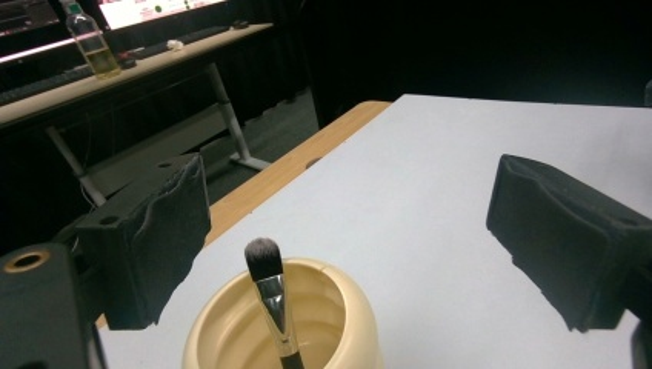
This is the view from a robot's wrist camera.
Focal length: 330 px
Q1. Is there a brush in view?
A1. Yep.

